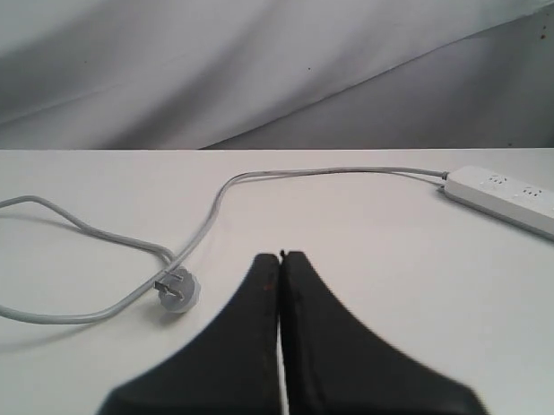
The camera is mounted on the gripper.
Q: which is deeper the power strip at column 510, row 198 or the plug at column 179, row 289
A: The power strip
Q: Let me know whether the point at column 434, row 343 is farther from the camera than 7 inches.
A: Yes
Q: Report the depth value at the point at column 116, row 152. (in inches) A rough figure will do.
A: 27 inches
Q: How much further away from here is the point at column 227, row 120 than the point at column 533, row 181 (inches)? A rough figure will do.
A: 15 inches
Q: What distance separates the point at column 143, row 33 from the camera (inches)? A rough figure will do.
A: 35 inches
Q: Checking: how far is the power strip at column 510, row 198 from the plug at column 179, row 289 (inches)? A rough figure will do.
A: 16 inches
